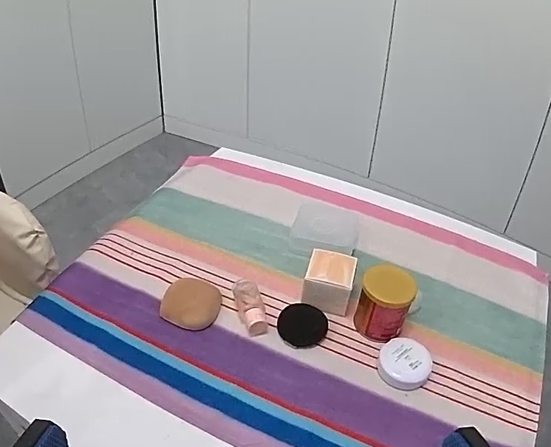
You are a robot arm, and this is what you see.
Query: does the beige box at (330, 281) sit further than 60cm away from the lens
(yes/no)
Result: No.
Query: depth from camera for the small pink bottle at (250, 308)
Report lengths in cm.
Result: 47.8cm.
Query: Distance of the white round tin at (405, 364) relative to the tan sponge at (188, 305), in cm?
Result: 23.1cm.
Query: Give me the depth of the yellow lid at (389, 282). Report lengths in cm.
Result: 44.5cm.
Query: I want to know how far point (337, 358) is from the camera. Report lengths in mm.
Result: 438mm.
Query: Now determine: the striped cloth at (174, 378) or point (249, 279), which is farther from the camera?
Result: Point (249, 279).
